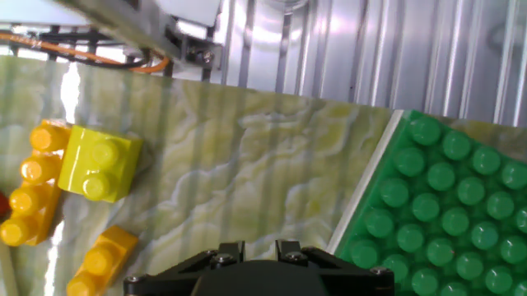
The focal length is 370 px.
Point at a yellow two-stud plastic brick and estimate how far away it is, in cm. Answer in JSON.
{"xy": [101, 157], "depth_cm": 34.0}
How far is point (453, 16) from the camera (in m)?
0.409
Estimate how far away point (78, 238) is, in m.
0.395
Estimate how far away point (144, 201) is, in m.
0.397
